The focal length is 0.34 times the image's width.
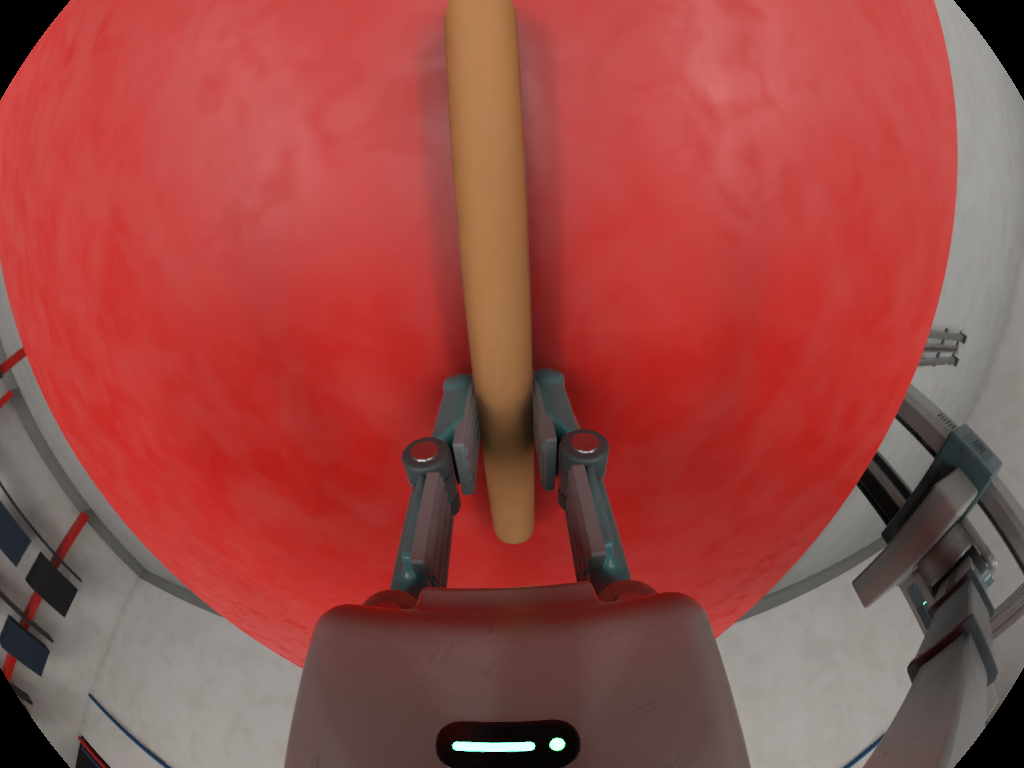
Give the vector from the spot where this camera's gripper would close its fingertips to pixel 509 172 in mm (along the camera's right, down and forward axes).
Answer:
(2, -72, -50)

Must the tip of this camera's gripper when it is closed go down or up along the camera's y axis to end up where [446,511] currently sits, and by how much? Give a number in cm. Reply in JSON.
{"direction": "down", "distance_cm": 2.5}

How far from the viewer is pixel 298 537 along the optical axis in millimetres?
213

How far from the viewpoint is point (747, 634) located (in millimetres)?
2354

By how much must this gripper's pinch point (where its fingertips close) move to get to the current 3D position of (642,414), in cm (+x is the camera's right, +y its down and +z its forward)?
(6.5, 0.2, 2.4)

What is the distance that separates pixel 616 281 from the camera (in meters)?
0.126

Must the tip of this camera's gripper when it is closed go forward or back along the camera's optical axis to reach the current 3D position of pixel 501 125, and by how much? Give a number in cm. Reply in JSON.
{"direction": "back", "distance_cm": 5.7}

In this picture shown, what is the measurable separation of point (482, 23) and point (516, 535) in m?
0.205

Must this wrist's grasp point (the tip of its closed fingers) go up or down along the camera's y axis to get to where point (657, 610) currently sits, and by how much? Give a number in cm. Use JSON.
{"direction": "down", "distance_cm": 2.4}

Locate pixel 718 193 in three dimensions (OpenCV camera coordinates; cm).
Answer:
(8.0, -7.4, 10.7)

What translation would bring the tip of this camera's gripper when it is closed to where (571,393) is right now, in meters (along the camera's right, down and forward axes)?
(0.028, -0.009, 0.017)

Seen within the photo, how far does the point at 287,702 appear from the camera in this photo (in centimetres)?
187.6

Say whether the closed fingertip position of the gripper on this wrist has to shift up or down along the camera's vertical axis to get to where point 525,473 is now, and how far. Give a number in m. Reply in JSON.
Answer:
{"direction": "down", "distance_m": 0.025}

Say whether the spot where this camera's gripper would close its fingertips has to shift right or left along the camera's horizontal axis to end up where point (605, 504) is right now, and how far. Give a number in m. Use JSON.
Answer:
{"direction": "right", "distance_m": 0.028}

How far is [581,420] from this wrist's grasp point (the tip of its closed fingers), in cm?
4.3

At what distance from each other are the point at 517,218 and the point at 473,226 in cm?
1.3

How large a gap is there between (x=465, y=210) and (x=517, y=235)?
1.7 cm

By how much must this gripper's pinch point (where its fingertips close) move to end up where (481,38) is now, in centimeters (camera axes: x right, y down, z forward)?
(-0.6, -10.7, -7.3)

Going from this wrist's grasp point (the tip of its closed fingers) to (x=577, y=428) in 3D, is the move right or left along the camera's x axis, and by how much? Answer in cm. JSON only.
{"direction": "right", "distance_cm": 2.3}

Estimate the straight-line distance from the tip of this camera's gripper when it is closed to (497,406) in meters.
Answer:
0.012
